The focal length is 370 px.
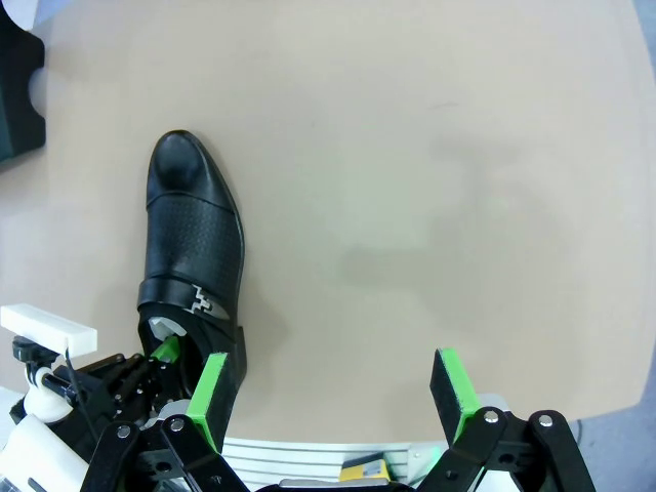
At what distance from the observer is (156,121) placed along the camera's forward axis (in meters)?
0.35

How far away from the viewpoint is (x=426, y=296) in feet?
1.10

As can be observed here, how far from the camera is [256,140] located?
33.5 cm

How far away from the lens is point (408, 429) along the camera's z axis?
365 millimetres

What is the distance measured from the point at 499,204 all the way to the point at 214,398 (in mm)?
292

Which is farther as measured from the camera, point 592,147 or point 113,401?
point 592,147

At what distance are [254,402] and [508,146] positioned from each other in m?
0.37

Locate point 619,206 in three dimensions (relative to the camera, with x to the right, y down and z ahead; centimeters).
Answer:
(29.1, -4.6, 28.9)

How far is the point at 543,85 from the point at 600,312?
0.766 feet

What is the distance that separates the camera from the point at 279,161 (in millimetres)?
335

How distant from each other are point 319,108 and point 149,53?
20.8cm

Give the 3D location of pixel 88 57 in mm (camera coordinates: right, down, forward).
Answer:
(-295, -240, 345)

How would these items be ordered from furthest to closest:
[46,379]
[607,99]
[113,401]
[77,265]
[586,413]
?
[77,265] → [586,413] → [607,99] → [113,401] → [46,379]

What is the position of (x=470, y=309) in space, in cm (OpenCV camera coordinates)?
(13.5, 5.3, 33.2)

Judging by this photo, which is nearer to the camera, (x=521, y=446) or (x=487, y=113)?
(x=521, y=446)

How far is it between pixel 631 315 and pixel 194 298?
44.1cm

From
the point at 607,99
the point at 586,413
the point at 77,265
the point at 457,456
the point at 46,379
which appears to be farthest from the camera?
the point at 77,265

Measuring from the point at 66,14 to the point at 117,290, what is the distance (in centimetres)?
39.0

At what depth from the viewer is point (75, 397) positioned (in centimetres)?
19.0

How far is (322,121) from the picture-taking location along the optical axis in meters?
0.32

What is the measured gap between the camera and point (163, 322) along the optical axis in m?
0.29

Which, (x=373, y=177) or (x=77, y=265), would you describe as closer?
(x=373, y=177)

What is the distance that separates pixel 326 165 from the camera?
32.9cm
